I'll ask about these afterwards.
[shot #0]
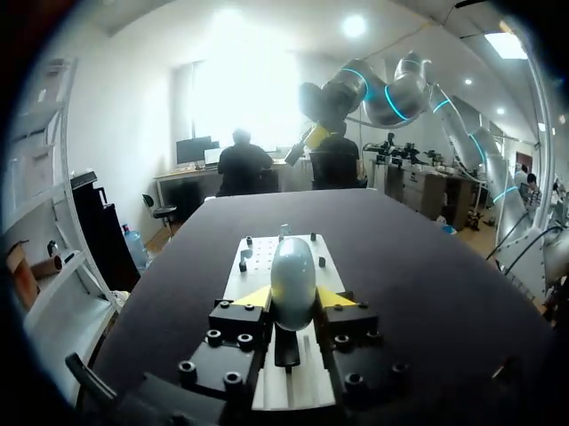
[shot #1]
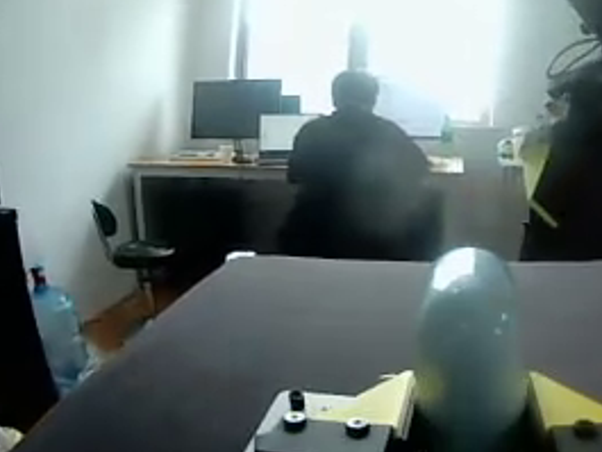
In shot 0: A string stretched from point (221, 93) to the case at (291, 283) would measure 3.1 m.
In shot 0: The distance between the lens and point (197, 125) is 2.4 m.
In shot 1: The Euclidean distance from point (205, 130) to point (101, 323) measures 1.2 m.
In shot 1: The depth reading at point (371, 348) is 0.4 m.
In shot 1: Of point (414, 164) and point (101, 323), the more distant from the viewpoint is point (101, 323).
